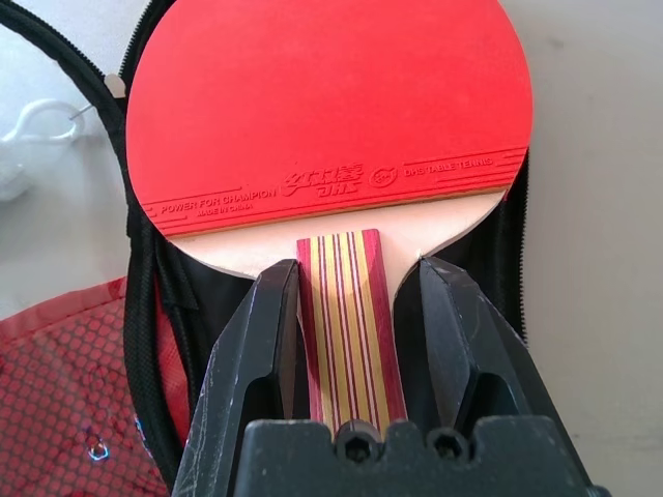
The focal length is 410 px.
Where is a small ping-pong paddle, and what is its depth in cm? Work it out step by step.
Pixel: (332, 136)
Endpoints: (148, 216), (485, 216)
Size in the image = 485 − 148 = 337 px
True size ≈ 11.8 cm
Distance from the camera = focal length × true size / size in the image = 410 × 11.8 / 337 = 14.4 cm
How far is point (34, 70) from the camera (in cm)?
25.3
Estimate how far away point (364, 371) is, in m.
0.118
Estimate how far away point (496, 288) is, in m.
0.161
